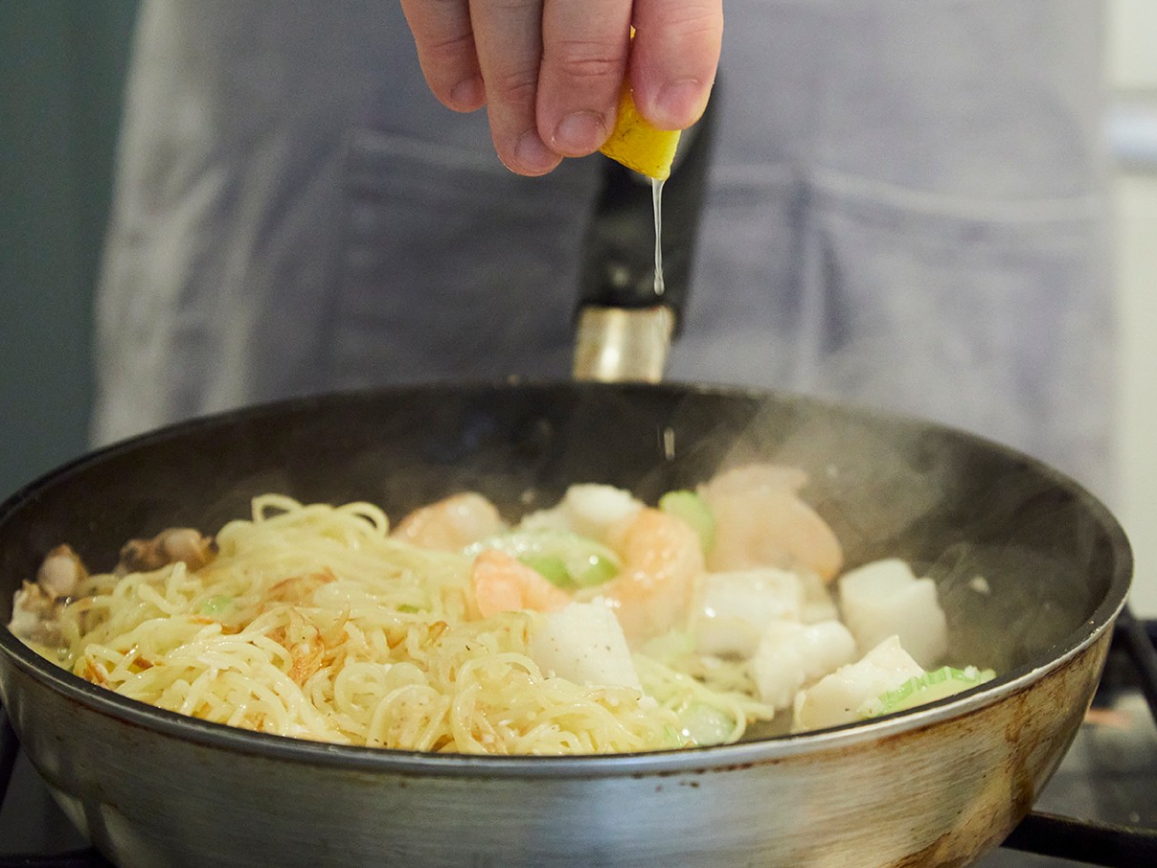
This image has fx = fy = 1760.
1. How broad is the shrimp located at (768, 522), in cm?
4.0 cm
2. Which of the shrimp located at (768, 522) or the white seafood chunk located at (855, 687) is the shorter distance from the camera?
the white seafood chunk
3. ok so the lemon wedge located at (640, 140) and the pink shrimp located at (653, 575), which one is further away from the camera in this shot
the pink shrimp
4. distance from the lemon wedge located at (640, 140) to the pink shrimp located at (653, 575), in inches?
4.6 in
